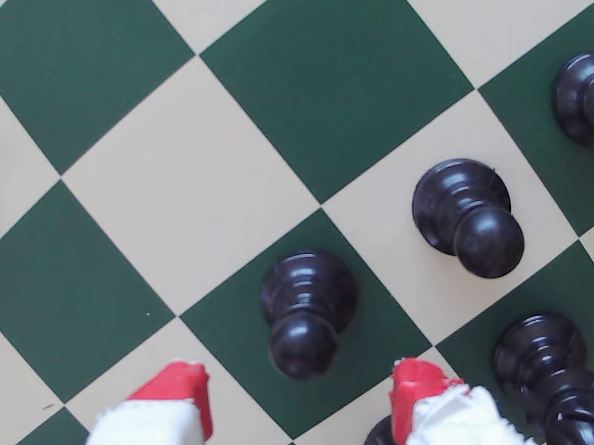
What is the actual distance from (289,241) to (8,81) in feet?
0.218

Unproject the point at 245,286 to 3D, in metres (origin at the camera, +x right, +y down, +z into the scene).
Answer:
(-0.010, 0.013, 0.142)

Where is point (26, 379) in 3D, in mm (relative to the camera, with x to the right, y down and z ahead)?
(-62, 35, 150)

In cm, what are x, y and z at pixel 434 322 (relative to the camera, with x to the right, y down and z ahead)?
(2.7, 2.0, 14.2)

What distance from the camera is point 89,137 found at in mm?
136

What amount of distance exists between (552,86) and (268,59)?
0.176 ft

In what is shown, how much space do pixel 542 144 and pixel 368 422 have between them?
0.068 meters

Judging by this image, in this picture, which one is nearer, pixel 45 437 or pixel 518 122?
pixel 518 122

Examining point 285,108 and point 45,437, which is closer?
point 285,108

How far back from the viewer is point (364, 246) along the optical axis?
5.47 inches

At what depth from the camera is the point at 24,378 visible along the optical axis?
15.0 centimetres

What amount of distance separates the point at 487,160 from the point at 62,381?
0.102 metres

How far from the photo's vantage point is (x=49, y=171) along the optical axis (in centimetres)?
13.8

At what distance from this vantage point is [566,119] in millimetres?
127

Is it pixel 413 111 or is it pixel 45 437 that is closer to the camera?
pixel 413 111

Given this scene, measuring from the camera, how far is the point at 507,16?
12.6 centimetres

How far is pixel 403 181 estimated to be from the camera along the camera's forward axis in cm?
13.5

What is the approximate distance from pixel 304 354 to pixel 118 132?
0.187 feet

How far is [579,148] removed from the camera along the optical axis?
13.2 cm

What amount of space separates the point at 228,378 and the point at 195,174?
0.043 m

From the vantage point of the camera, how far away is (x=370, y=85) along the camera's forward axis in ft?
0.430
